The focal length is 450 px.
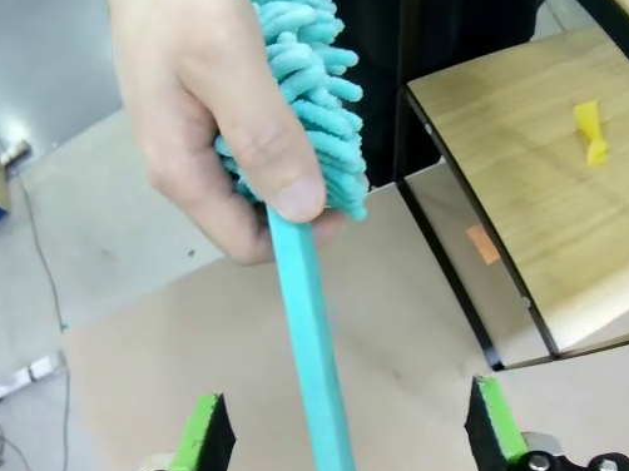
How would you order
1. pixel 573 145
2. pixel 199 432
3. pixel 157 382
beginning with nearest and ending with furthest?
pixel 199 432
pixel 573 145
pixel 157 382

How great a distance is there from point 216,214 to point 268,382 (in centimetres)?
27.0

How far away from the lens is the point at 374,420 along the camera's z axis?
1.235 feet

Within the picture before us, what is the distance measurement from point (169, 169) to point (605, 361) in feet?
1.35

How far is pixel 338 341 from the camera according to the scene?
0.40 metres

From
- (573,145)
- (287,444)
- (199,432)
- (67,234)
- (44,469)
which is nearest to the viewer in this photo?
(199,432)

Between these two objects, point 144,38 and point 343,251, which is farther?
point 343,251

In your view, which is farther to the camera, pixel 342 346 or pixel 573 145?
pixel 342 346

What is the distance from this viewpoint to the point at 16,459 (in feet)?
4.19

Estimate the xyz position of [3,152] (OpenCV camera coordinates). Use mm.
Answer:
(-1405, -399, 1700)

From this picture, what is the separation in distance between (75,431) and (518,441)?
1591mm

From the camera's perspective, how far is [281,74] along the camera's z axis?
0.547ft

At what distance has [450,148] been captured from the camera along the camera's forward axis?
27.6 centimetres

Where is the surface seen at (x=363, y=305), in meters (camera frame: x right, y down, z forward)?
(0.045, 0.063, 0.412)

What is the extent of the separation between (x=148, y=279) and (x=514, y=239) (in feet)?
4.43

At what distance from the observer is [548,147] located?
266 mm

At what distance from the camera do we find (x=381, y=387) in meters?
0.39

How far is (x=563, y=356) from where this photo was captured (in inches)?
8.69

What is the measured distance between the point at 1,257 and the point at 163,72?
6.116ft

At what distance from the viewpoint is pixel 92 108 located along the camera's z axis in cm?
166.0

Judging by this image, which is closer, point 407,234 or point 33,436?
point 407,234

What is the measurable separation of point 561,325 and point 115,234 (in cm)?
151.7

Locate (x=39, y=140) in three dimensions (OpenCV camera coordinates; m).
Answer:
(-1.168, -0.419, 1.667)
